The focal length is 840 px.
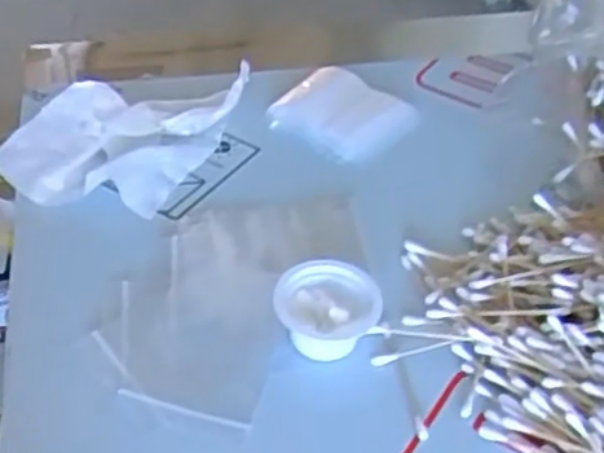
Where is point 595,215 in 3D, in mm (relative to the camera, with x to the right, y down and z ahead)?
(174, -7, 497)

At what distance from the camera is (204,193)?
530 mm

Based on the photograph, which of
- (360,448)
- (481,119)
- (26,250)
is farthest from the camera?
(481,119)

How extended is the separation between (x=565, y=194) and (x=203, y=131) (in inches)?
9.44

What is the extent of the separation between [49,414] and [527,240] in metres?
0.275

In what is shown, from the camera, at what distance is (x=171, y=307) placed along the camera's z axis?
0.451 m

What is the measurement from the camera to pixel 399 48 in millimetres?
707

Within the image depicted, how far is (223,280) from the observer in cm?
46.8

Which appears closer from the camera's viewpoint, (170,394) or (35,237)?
(170,394)

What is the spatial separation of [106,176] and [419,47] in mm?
319

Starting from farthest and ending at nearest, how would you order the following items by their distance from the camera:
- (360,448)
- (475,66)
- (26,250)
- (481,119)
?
(475,66), (481,119), (26,250), (360,448)

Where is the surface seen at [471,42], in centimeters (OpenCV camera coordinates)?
(14.2, -15.5, 70.4)

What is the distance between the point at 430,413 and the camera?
415 mm

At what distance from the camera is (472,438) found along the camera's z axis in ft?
1.335

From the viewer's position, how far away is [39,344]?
43.1 cm

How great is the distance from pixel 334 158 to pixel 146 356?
0.198 metres

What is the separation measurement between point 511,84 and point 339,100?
0.121m

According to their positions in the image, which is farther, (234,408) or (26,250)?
(26,250)

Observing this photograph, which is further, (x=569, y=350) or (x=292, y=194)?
(x=292, y=194)

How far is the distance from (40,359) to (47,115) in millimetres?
174

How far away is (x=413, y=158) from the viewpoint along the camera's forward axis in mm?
564

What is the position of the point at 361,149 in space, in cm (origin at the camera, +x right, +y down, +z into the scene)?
(4.0, -5.2, 56.8)

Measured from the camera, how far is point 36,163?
51.8 centimetres
